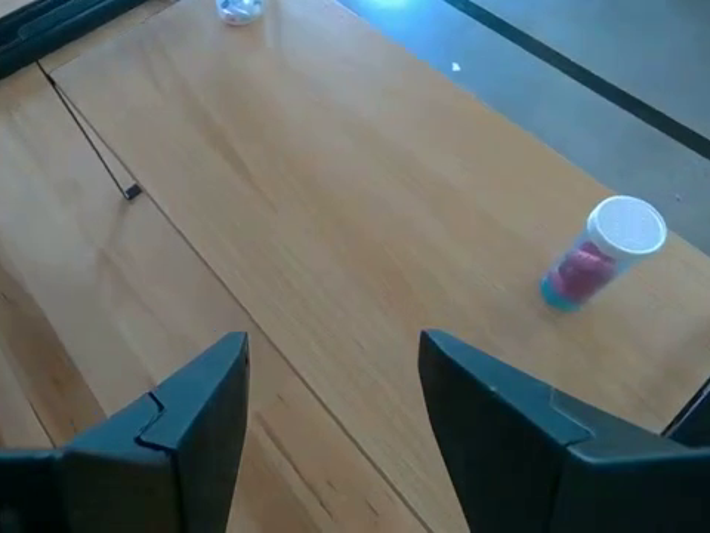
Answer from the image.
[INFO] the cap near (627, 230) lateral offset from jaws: right 119 mm
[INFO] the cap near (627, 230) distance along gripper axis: 84 mm
